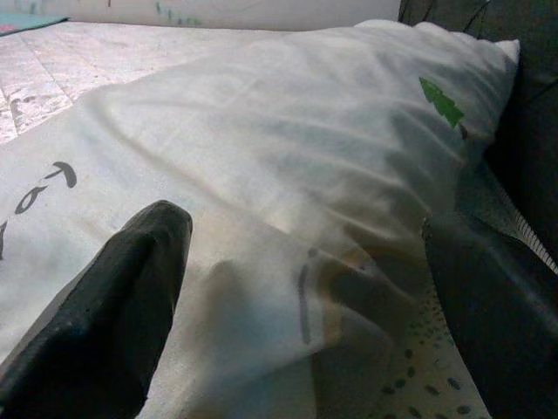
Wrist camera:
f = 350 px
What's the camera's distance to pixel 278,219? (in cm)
Its depth is about 13.6 cm.

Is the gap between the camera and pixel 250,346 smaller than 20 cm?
Yep.

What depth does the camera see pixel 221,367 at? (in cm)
9.7 cm.

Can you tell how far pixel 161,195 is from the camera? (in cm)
I'd say 14.3 cm.

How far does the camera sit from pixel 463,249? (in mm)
Roughly 82 mm.

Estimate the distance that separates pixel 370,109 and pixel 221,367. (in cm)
The distance is about 16.2 cm.

